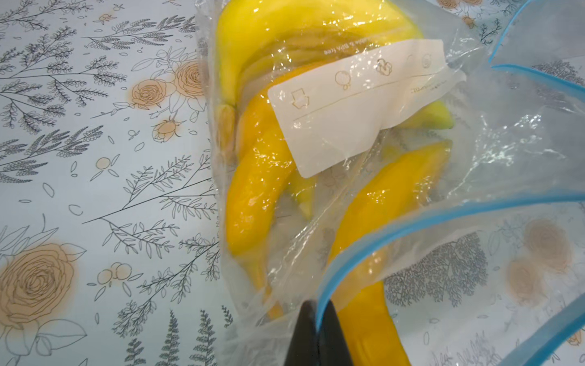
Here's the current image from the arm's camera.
<question>If you measured from the camera, would the spot at (517, 286) or the zip-top bag at (362, 110) be closer?
A. the spot at (517, 286) B. the zip-top bag at (362, 110)</question>
<answer>B.</answer>
<question>How far does the camera sit from the spot at (140, 185)?
A. 80 centimetres B. 41 centimetres C. 21 centimetres D. 156 centimetres</question>
<answer>C.</answer>
<question>How far is the spot at (86, 303) from where the picture was taken?
A. 18 centimetres B. 12 centimetres</question>
<answer>A.</answer>
